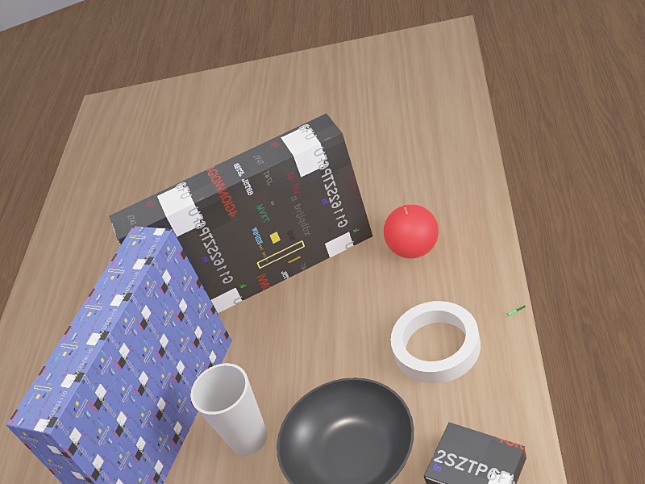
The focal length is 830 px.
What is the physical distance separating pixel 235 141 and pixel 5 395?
548 millimetres

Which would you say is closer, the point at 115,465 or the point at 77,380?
the point at 77,380

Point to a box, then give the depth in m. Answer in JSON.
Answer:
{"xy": [261, 212], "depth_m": 1.060}

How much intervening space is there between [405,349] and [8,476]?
1.703 ft

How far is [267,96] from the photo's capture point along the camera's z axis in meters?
1.47

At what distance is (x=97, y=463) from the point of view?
2.801 feet

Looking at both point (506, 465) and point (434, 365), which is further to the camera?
point (434, 365)

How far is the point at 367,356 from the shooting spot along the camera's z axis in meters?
1.02

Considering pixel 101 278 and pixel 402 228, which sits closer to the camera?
pixel 101 278

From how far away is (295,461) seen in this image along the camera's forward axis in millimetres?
925

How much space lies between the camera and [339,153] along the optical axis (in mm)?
1052

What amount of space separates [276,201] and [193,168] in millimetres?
365

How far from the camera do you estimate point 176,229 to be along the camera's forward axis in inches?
40.31

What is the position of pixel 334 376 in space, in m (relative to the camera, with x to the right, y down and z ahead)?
(0.014, 0.164, 1.015)

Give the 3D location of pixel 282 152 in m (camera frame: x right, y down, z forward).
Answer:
(-0.050, -0.112, 1.036)

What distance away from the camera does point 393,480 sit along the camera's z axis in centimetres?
86.1

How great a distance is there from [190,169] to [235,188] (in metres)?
0.38

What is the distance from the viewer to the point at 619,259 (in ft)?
6.98
